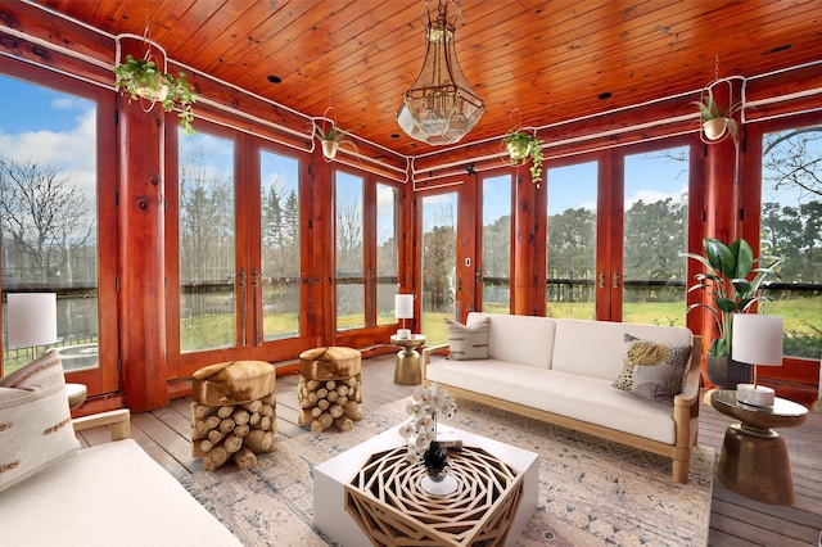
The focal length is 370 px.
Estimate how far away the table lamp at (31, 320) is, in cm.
206.4
